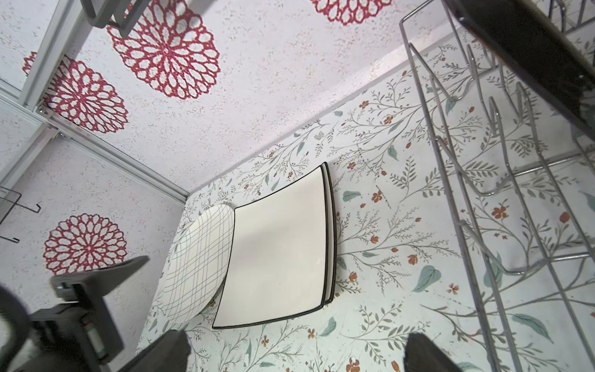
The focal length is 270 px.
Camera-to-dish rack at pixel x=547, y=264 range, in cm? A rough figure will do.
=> Its depth is about 21cm.
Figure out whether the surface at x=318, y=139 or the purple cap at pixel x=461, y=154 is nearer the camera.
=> I can't see the purple cap here.
